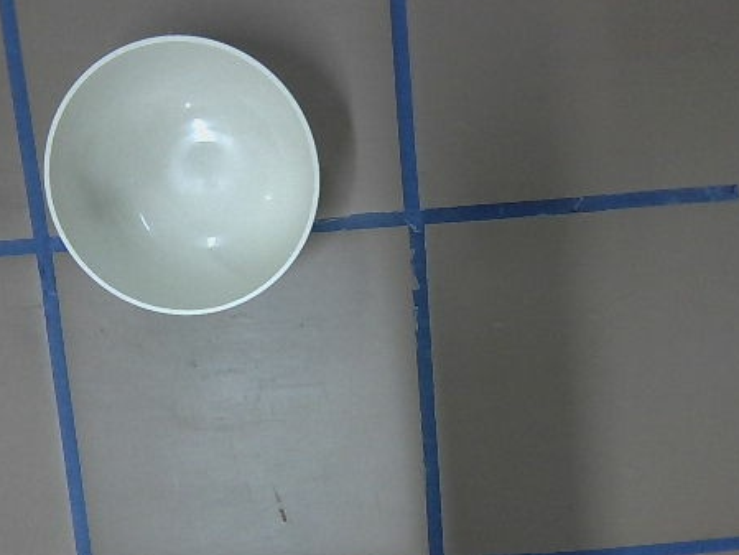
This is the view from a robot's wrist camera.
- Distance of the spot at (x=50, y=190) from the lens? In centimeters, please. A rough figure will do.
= 42
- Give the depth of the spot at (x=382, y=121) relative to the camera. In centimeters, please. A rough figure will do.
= 48
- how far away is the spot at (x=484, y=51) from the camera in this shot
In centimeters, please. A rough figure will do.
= 48
